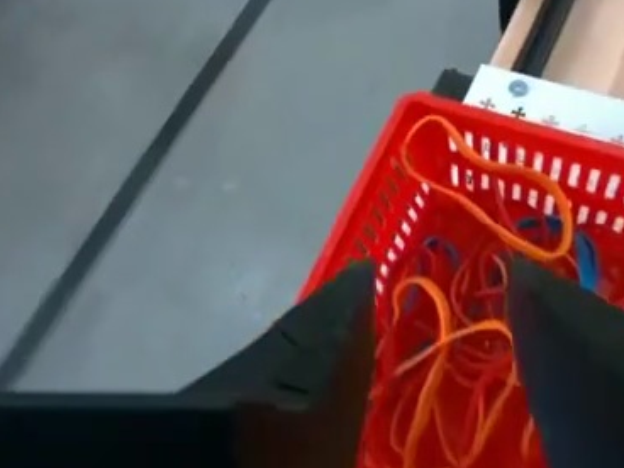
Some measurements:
Horizontally, the red basket at x=528, y=238 is offset from the gripper to the right.
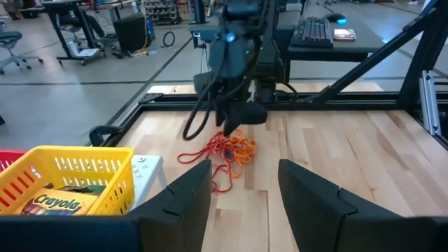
Horizontally, the crayon box at x=60, y=203 is offset from the gripper to the left.
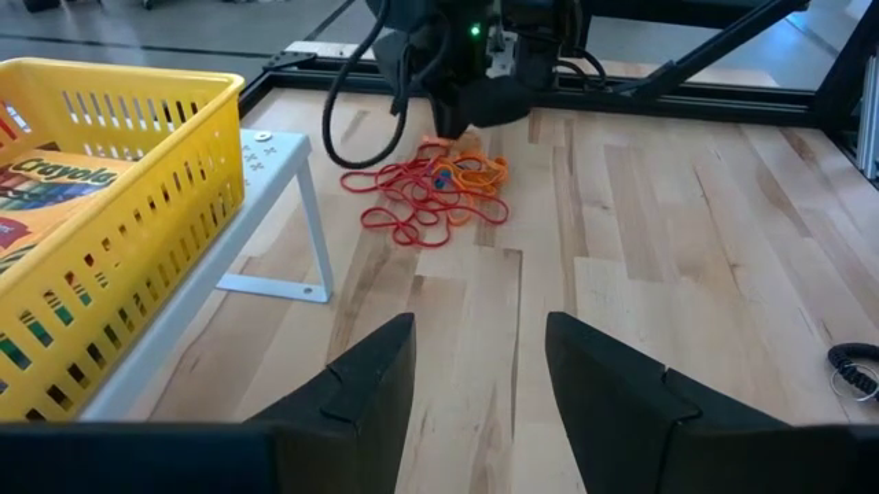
Horizontally, the crayon box at x=50, y=192 is offset from the gripper to the left.
